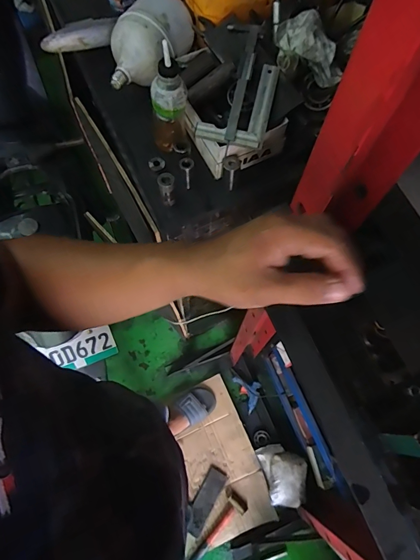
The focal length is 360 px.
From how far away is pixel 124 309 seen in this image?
14.50 inches

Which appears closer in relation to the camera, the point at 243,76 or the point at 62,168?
the point at 243,76

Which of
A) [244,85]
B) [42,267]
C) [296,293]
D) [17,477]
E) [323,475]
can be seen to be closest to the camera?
[17,477]

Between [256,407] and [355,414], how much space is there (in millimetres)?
1041

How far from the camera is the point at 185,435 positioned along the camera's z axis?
1.327 meters

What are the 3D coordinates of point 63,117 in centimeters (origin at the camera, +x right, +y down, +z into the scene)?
(-63.7, -70.3, 157.7)

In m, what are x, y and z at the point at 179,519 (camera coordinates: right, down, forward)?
(-0.034, 0.267, 0.405)

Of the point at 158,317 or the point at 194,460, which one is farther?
the point at 158,317

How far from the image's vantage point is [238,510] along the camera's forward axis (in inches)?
48.38

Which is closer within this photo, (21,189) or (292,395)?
(292,395)

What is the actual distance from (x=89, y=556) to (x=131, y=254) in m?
0.227

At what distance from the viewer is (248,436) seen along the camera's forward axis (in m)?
1.313

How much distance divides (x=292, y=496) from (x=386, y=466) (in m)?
0.977

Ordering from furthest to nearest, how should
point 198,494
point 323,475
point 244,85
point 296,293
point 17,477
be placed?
1. point 198,494
2. point 323,475
3. point 244,85
4. point 296,293
5. point 17,477

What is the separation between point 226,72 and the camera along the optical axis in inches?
24.54

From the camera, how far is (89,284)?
1.149 feet

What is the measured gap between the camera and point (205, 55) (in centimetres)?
66.6

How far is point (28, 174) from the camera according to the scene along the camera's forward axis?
150.8 centimetres

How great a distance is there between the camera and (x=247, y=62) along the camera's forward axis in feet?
2.008

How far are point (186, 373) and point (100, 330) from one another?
18.84 inches

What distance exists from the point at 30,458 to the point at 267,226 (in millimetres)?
225

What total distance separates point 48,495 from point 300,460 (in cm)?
117.2

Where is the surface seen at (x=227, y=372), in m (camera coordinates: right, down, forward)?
(0.070, 0.362, 1.427)
